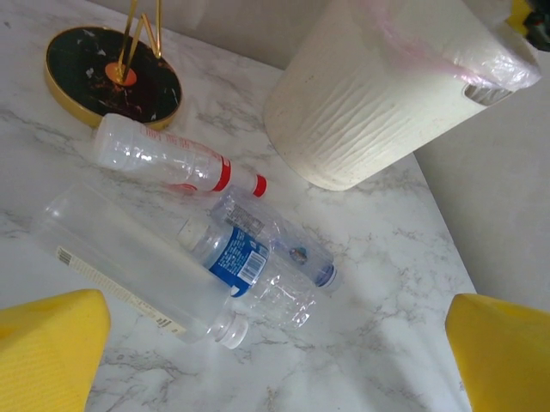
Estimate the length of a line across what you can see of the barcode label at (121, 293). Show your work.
True size ≈ 12.5 cm
Endpoints: (56, 250), (181, 333)
Apparent size = sqrt((181 - 56)^2 + (333 - 250)^2) = 150 px
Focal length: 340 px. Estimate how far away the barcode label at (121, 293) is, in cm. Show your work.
Distance = focal length * true size / apparent size = 340 * 12.5 / 150 = 28.3 cm
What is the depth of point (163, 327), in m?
0.322
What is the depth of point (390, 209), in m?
0.636
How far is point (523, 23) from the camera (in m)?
0.327
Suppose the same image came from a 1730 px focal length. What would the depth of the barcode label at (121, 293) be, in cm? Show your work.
Distance = focal length * true size / apparent size = 1730 * 12.5 / 150 = 144.2 cm
